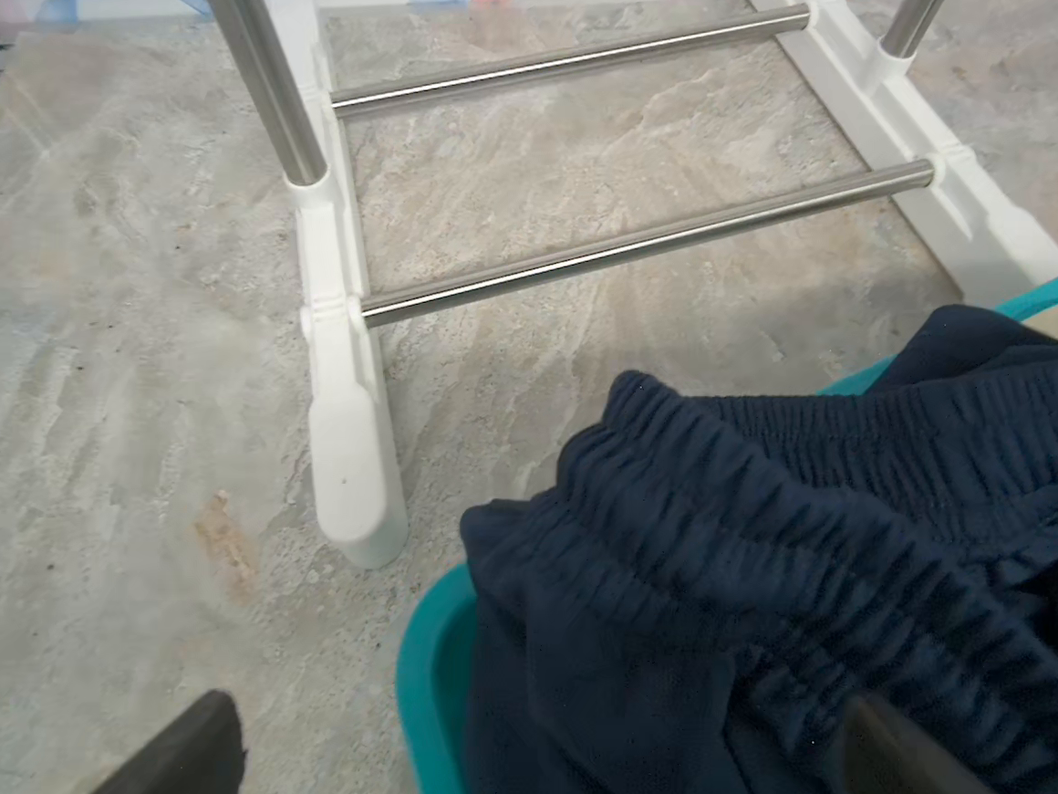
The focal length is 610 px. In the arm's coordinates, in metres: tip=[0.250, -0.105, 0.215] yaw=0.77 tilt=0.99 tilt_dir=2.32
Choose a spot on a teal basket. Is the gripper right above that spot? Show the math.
Teal basket: at (441, 627)
Where the gripper would land: (542, 738)
Gap right in the picture ≈ -0.032 m
Gap up in the picture ≈ 0.027 m
Picture right, in the arm's axes = (cos(yaw), sin(yaw)) = (cos(0.77), sin(0.77)) = (0.718, 0.696)
Picture up, in the arm's axes = (-sin(yaw), cos(yaw)) = (-0.696, 0.718)
Move = gap right · picture right + gap up · picture up = -0.032 · (0.718, 0.696) + 0.027 · (-0.696, 0.718) = (-0.042, -0.003) m
Goal = tip + move = (0.250, -0.105) + (-0.042, -0.003) = (0.208, -0.108) m
Length of the move = √((-0.042)² + (-0.003)²) = 0.042 m
Lined up (within 0.02 m)? 0.042 ≥ 0.02, so no
